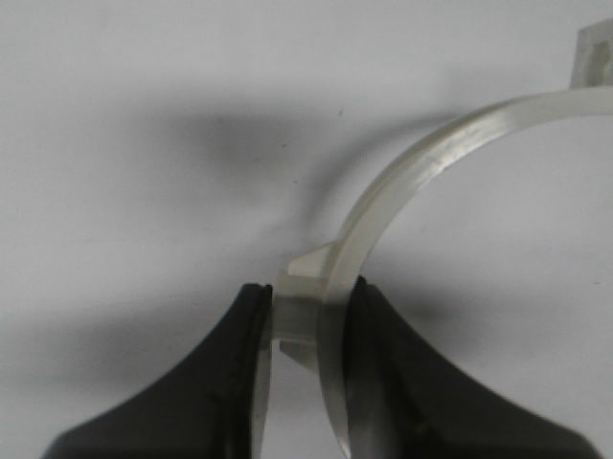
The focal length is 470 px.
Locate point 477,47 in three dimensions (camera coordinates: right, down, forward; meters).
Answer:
(0.064, -0.060, 0.177)

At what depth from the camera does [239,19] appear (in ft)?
0.519

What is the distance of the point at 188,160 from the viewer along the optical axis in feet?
0.514

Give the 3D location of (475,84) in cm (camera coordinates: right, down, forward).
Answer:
(6.3, -4.6, 17.7)

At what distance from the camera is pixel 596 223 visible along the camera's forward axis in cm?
19.4

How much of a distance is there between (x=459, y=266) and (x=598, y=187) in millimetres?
68

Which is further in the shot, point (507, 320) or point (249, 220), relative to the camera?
point (507, 320)

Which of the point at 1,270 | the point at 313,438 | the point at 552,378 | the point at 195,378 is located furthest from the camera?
the point at 552,378

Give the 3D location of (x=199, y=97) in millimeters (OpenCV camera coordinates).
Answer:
(-36, -37, 157)

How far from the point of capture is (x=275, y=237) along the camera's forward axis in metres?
0.164

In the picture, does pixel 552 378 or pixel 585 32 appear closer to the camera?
pixel 585 32

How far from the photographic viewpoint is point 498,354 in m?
0.188

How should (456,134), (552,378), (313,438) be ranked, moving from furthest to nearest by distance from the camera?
(552,378) → (313,438) → (456,134)

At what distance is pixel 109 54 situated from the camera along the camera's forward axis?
15.0 cm

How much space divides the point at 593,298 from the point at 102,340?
0.623ft

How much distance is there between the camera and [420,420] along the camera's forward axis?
0.211 feet

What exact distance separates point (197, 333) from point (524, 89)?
0.152 m

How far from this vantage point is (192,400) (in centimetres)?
6.9

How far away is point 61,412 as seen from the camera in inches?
6.02

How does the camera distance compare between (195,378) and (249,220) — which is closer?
(195,378)

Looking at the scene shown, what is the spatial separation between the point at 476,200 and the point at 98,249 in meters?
0.137

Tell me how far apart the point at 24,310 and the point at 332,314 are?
0.100m
